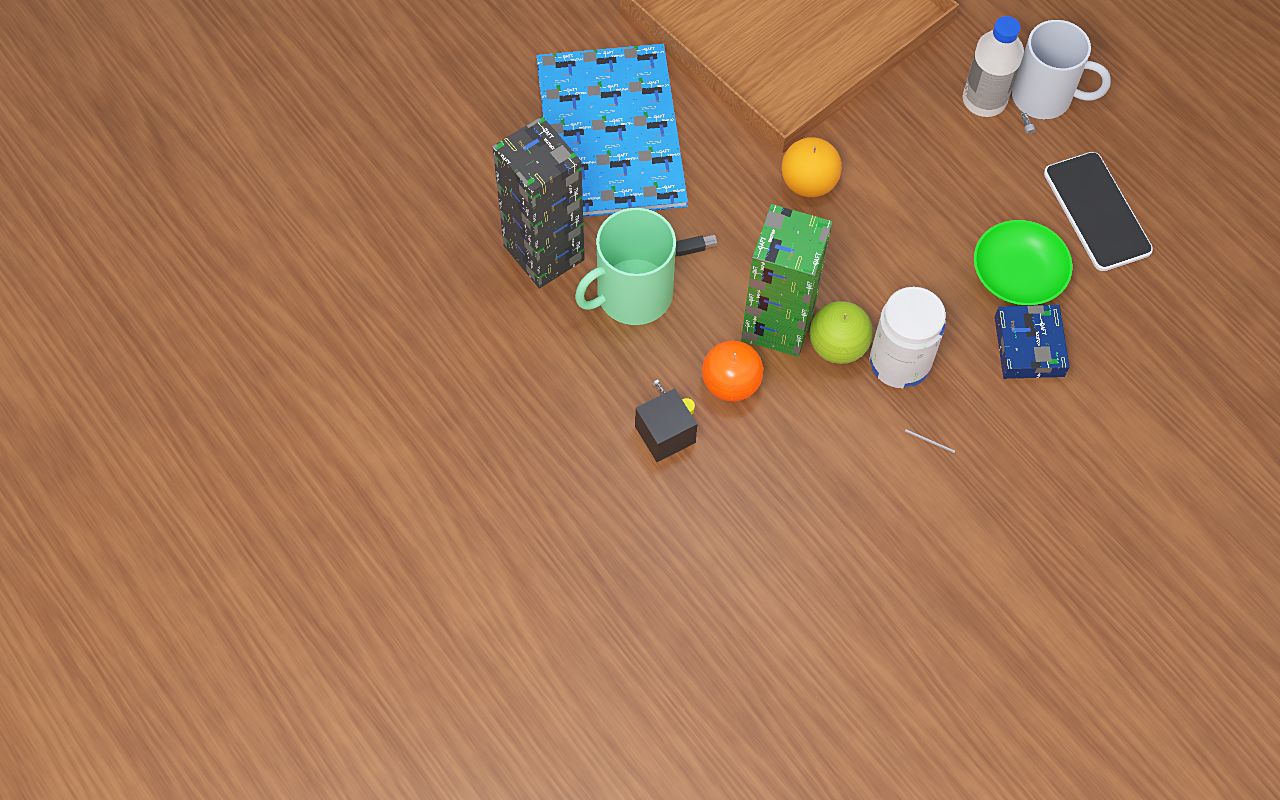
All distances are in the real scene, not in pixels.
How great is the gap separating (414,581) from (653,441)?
305 mm

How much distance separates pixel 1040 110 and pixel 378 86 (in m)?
0.827

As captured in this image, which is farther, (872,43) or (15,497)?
(872,43)

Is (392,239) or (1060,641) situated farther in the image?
(392,239)

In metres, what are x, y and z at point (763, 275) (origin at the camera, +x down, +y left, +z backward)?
(-0.135, -0.134, -1.942)

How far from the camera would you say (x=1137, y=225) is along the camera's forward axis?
2154 mm

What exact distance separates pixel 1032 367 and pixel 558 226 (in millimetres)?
566

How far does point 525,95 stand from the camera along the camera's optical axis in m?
2.237

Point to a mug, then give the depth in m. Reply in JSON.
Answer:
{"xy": [1060, 81], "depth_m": 2.159}

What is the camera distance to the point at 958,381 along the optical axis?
2069mm

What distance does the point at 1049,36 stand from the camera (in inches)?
86.47

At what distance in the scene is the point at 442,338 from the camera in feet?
6.844

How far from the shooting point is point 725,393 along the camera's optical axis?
2.015 metres

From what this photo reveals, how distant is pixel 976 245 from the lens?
211.9cm

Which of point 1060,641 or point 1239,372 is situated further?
point 1239,372

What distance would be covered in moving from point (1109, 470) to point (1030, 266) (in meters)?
0.272

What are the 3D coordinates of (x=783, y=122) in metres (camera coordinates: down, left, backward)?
(-0.345, -0.179, -2.220)

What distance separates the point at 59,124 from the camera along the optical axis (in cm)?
221.1
